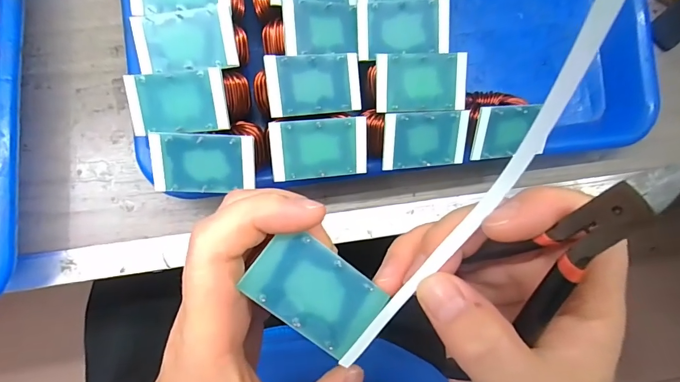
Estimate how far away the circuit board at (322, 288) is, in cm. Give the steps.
Opposite edges: (260, 253), (365, 330)
True size ≈ 4.8 cm
Size in the image = sqrt((365 - 260)^2 + (330 - 253)^2) = 130 px
Focal length ≈ 380 px
Distance = focal length * true size / size in the image = 380 * 4.8 / 130 = 14.0 cm
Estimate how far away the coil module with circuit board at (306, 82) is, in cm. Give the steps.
Opposite edges: (266, 85), (359, 85)
True size ≈ 4.9 cm
Size in the image = 359 - 266 = 93 px
Distance = focal length * true size / size in the image = 380 * 4.9 / 93 = 20.0 cm
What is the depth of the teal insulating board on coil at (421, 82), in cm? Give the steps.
Opposite edges: (376, 82), (466, 81)
True size ≈ 4.9 cm
Size in the image = sqrt((466 - 376)^2 + (82 - 81)^2) = 90 px
Distance = focal length * true size / size in the image = 380 * 4.9 / 90 = 20.7 cm
